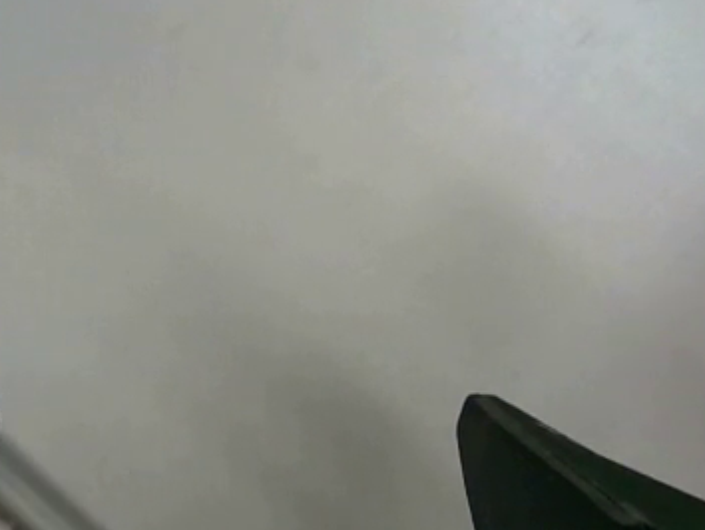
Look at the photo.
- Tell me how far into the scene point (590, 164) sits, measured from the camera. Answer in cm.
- 29.0 centimeters
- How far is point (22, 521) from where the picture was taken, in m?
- 0.325 meters
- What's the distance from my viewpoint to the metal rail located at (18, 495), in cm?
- 32.5 centimeters
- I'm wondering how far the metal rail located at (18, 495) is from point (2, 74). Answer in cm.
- 18.3 centimeters
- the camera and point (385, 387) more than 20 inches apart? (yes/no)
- no
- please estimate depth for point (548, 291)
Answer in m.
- 0.293 meters
